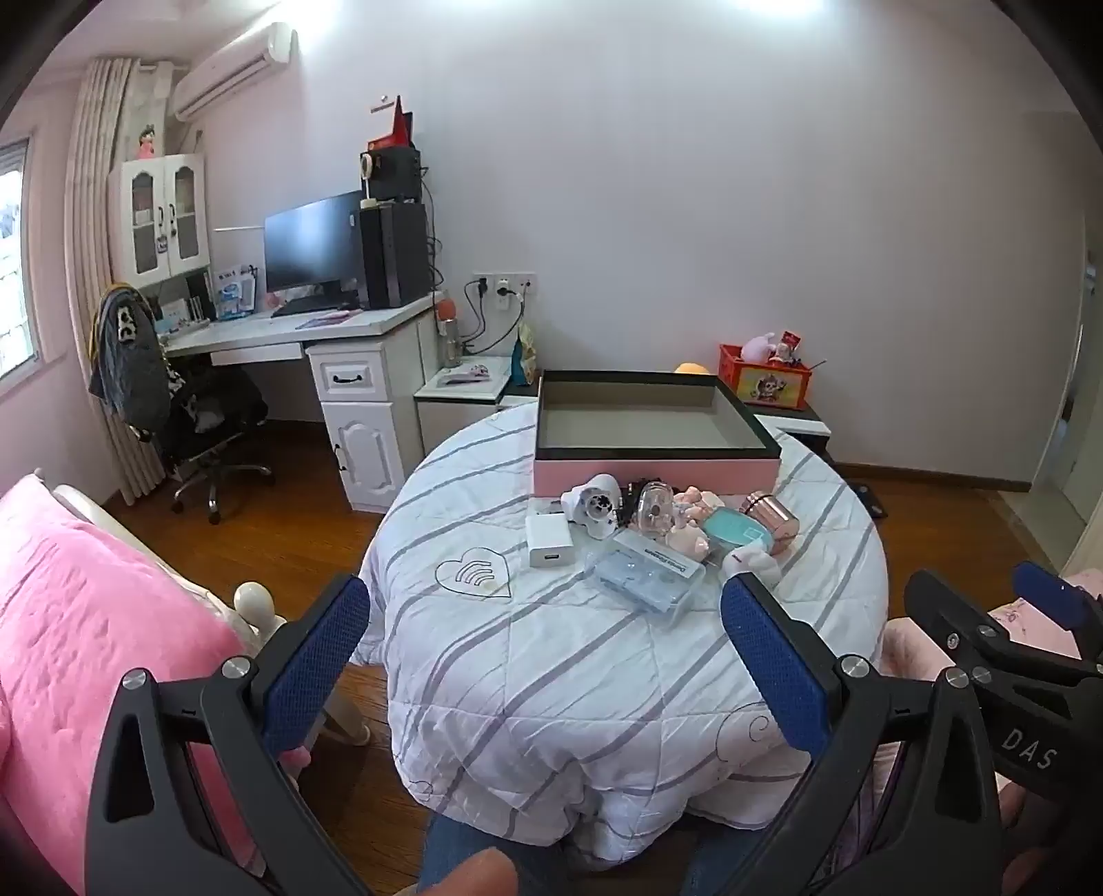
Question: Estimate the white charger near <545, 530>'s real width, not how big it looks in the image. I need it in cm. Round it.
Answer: Looks like 4 cm.

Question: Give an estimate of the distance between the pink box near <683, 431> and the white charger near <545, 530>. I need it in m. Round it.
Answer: They're about 0.30 m apart.

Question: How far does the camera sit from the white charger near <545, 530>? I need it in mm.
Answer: About 383 mm.

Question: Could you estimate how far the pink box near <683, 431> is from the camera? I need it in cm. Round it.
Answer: Close to 58 cm.

